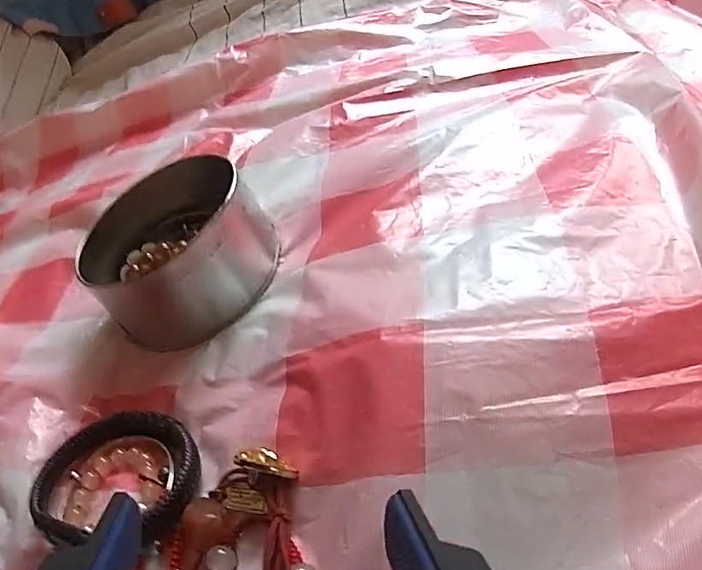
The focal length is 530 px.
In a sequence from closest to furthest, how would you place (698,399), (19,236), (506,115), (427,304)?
(698,399) < (427,304) < (506,115) < (19,236)

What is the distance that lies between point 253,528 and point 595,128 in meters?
0.247

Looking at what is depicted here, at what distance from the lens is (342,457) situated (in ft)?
0.524

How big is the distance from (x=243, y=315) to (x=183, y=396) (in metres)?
0.048

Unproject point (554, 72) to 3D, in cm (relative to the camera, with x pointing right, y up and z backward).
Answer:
(13.5, 14.1, -30.5)

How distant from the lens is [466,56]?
14.23 inches

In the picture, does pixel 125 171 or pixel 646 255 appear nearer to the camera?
pixel 646 255

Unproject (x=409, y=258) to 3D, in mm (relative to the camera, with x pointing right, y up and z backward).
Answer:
(24, 11, -215)

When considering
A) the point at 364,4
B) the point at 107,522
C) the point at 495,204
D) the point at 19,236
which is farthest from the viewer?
the point at 364,4

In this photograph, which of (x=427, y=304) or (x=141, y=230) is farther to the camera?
(x=141, y=230)

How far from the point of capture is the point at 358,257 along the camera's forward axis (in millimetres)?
229

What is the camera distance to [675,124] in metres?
0.211

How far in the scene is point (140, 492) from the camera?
180mm

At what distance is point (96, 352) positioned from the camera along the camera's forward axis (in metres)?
0.253

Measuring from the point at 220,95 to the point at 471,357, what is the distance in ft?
1.271

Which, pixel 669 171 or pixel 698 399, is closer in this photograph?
pixel 698 399

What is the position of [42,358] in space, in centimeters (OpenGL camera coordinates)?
(-16.6, -3.6, -24.7)

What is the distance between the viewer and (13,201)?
0.461 metres

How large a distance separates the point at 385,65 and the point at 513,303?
29.0 cm

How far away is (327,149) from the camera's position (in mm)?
315

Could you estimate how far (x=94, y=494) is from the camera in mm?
185

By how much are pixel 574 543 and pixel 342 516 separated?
0.229 feet

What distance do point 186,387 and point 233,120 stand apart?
9.52 inches
